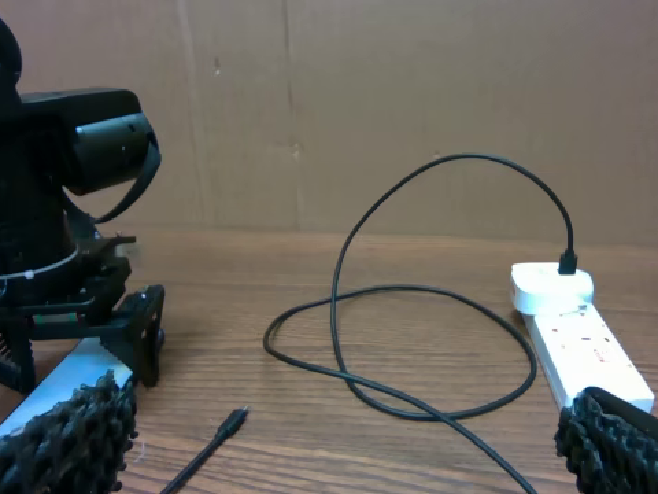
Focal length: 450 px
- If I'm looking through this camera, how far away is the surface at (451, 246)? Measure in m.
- About 0.579 m from the camera.
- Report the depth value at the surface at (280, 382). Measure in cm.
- Around 37.0 cm.
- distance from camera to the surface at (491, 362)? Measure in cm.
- I'd say 37.2 cm.
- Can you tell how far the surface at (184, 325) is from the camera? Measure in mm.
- Estimated at 453 mm.
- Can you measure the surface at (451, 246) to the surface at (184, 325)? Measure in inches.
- Straight line: 13.4 in.
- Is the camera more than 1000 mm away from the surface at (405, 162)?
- no
